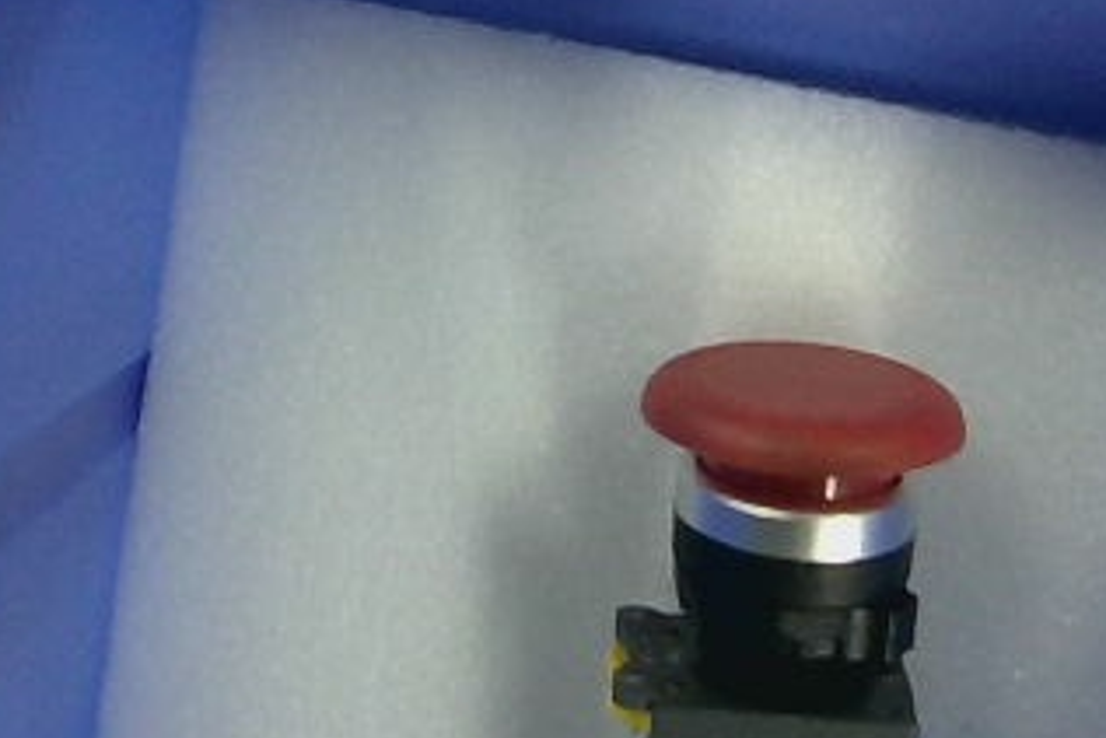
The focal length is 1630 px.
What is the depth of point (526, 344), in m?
0.221
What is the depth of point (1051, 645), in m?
0.223
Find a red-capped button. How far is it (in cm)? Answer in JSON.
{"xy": [789, 424], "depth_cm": 18.6}
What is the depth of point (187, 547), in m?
0.227
